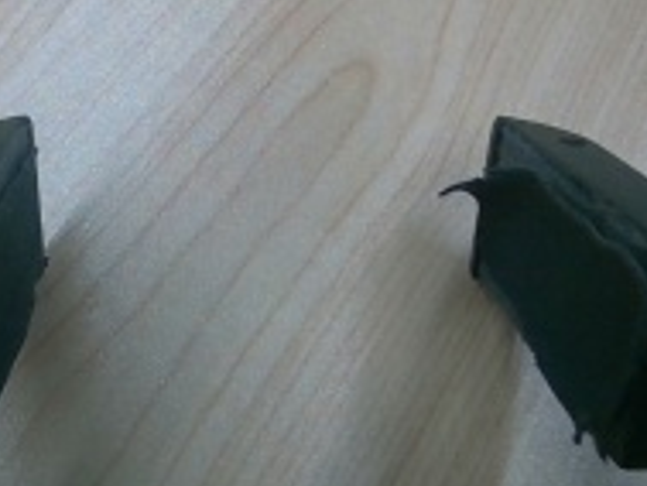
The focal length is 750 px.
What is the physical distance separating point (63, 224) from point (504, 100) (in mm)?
71

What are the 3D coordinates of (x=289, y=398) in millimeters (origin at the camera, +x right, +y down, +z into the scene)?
(-5, 20, 100)

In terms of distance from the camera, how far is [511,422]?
10.3 cm

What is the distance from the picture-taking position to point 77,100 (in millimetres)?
112

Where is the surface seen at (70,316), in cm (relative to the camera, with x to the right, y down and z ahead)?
(-3.5, 1.0, 9.9)

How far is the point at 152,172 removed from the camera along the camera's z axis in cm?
10.9

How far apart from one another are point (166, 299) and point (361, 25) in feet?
0.187

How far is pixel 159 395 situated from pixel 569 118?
3.00 inches

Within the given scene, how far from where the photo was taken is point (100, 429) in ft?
0.310

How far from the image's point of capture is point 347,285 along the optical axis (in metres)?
0.107

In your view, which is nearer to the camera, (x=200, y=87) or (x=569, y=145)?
(x=569, y=145)

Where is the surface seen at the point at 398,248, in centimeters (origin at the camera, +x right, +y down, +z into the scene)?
(1.0, 0.1, 11.0)

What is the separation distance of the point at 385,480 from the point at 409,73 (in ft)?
0.204

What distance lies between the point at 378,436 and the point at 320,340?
1.4cm

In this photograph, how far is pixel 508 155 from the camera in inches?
3.64

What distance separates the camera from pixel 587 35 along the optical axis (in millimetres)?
130

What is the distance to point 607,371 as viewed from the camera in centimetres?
7.6

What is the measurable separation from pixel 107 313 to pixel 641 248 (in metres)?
0.065

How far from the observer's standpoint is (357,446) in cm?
9.9

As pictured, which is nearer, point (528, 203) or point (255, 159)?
point (528, 203)

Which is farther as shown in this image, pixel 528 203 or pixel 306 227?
pixel 306 227
